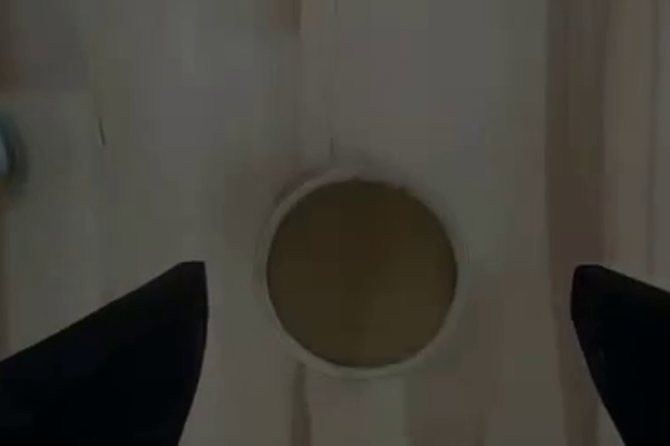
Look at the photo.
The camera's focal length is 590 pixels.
[request] which is deeper the tan-lidded jar or the table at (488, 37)
[reply] the table
[request] Give your best guess for how wide the tan-lidded jar is. Answer in mm. Roughly is fine.
[reply] 52 mm
